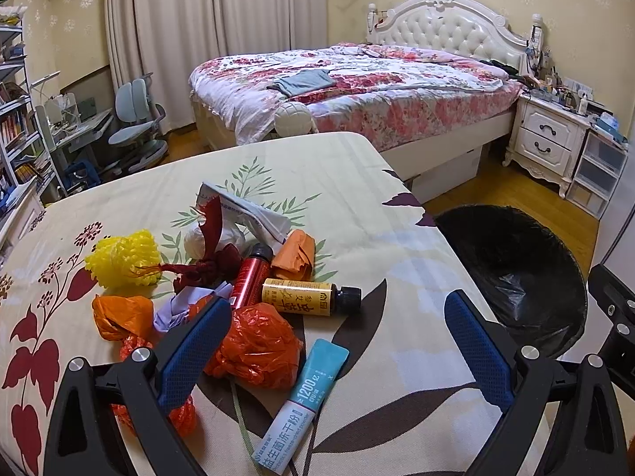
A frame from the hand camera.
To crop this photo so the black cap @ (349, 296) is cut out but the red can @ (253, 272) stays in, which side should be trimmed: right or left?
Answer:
right
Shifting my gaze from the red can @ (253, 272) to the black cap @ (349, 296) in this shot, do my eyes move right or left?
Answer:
right
